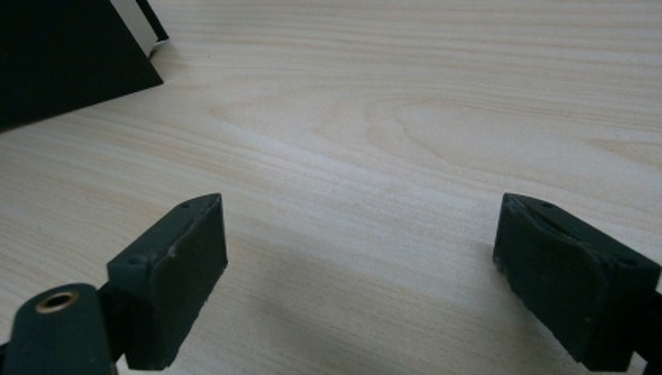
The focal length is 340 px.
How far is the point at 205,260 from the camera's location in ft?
0.25

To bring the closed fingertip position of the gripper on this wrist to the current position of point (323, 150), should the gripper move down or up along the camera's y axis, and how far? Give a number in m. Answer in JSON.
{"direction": "up", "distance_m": 0.021}

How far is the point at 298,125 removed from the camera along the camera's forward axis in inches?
5.72

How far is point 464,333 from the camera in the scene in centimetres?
9.2

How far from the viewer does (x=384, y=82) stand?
0.491ft

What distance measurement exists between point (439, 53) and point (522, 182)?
7.3cm

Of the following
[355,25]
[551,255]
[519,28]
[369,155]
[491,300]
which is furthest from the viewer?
[355,25]

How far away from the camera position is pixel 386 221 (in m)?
0.11

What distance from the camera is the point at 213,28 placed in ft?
0.66

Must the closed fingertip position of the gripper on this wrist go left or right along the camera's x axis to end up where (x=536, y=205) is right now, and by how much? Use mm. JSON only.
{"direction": "right", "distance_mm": 40}

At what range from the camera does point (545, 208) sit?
78mm

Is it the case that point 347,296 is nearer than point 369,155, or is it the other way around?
point 347,296

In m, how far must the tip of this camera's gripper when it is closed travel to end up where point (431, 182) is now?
0.03

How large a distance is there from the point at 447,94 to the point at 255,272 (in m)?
0.10

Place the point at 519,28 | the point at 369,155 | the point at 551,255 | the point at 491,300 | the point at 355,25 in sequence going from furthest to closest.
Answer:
the point at 355,25 → the point at 519,28 → the point at 369,155 → the point at 491,300 → the point at 551,255

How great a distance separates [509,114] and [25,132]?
237 mm

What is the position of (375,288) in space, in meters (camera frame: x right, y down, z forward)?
(0.014, 0.031, 0.103)

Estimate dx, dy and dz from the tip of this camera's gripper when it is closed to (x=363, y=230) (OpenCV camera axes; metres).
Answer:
(0.002, 0.008, 0.002)

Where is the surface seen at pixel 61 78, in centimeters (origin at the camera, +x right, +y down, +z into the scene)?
(-13.4, -5.4, 16.7)

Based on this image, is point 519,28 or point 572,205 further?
point 519,28

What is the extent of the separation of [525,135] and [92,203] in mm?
175

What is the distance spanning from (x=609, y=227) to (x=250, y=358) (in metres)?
0.11

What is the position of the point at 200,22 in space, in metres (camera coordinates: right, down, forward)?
(-0.080, -0.101, 0.208)

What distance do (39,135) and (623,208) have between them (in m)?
0.25

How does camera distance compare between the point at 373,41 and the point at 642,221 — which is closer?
the point at 642,221

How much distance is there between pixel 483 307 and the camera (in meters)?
0.09

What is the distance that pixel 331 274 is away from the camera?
4.25 inches
